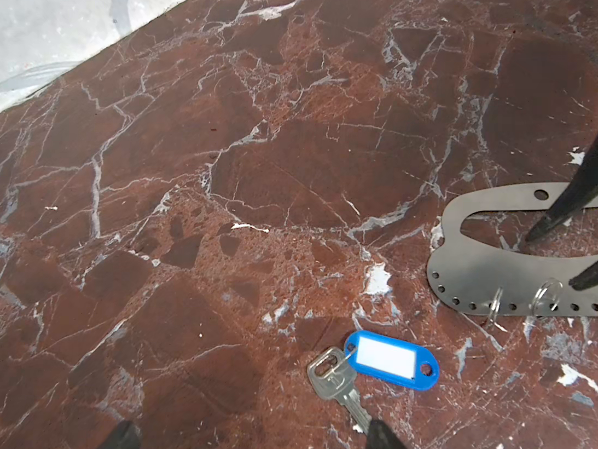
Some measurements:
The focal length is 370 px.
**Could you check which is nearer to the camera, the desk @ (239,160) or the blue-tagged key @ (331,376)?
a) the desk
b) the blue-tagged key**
b

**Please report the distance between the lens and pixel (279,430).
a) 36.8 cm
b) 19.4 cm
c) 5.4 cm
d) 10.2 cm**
b

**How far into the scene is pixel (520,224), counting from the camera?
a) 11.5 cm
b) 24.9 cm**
b

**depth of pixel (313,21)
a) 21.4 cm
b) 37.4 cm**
b

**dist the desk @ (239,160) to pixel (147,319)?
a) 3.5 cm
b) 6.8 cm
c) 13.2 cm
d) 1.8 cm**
c

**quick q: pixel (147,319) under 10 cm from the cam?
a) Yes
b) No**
b

